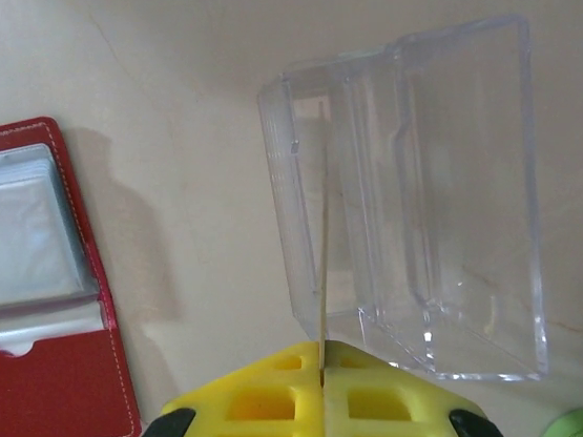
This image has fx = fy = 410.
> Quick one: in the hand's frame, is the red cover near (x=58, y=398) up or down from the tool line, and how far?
Move the gripper 0.097 m down.
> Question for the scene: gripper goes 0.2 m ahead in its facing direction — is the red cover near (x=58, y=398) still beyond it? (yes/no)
no
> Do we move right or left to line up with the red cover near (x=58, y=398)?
Left for the red cover near (x=58, y=398).
